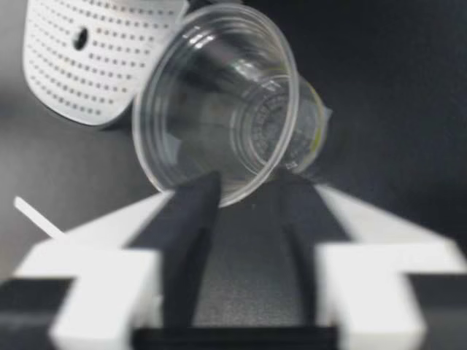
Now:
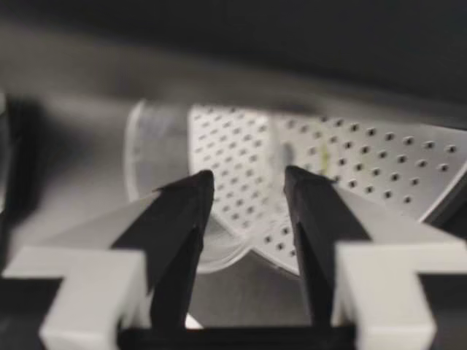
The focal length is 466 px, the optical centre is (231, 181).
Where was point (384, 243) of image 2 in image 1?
on the gripper
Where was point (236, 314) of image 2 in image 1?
[57, 185]
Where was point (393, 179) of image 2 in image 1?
[139, 39]
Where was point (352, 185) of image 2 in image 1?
[118, 50]
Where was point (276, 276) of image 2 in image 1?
[85, 147]
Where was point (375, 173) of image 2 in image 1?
[130, 37]
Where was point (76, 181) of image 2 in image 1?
out of view
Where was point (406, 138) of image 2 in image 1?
[146, 9]
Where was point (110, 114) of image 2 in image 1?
out of view
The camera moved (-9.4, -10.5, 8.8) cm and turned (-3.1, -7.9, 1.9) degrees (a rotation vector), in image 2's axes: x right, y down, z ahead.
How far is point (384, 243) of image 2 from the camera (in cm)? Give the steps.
In image 1: it moves with the camera, so can't triangulate
Estimated depth ≈ 6.6 cm
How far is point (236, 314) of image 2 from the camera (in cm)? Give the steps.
In image 1: (57, 185)
Lens distortion: small
Without the rotation = (57, 185) rotated by (3.1, 7.9, -1.9) degrees = (127, 165)
Parallax in y = 165 - 314 = -149 px
Pixels from centre = 165 - 181 = -16 px
Depth = (focal length · move down - pixels from centre · move ahead) / parallax = (466 · (-10.5) - (-16) · 8.8) / (-149) = (-4893 - (-140.8)) / (-149) = -4752.2 / (-149) = 31.9 cm
